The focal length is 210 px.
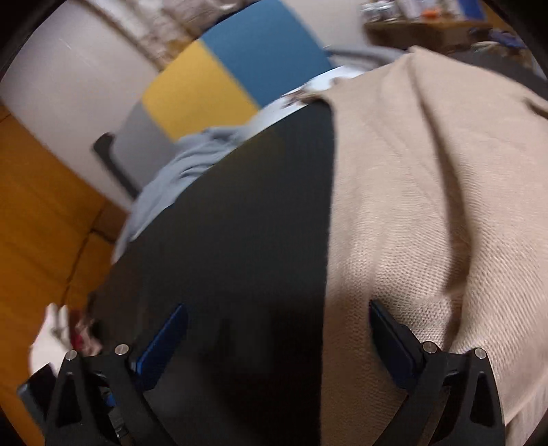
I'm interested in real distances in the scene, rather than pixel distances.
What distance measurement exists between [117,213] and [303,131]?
5.167ft

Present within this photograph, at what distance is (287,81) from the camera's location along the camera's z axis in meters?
0.61

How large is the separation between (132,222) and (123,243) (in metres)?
0.11

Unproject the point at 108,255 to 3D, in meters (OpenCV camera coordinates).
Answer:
(-1.041, 0.093, 1.055)

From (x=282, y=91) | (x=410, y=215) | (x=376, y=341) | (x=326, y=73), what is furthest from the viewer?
(x=282, y=91)

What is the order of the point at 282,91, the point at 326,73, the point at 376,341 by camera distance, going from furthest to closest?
the point at 282,91
the point at 326,73
the point at 376,341

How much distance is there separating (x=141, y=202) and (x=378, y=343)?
92.1cm

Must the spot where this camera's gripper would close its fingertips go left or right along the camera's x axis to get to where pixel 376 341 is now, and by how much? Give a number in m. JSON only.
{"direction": "right", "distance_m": 0.049}

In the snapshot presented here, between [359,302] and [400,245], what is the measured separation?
41mm

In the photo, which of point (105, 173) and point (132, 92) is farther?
point (105, 173)

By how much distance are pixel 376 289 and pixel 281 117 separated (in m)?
0.53

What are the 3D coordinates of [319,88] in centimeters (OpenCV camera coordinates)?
(12.7, -41.2, 46.0)

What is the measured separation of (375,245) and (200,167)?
0.63m

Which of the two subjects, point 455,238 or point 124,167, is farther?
point 124,167

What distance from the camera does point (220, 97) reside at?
646mm

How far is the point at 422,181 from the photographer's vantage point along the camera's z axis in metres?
0.12

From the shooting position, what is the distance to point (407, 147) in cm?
13.9

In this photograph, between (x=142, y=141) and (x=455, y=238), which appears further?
(x=142, y=141)

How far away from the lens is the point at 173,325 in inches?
3.55

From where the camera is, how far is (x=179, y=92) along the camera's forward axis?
24.33 inches

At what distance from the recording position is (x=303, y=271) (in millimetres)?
140

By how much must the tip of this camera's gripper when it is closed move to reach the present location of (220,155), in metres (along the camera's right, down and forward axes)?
(-0.172, -0.319, 0.521)

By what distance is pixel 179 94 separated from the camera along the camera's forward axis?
2.051 ft

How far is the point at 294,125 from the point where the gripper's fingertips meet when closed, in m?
0.24

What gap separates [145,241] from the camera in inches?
15.55

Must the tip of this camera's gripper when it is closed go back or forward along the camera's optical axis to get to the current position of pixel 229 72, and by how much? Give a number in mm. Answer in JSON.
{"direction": "forward", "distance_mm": 454}

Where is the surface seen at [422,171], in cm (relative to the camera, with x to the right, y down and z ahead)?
(11.1, -5.2, 12.3)
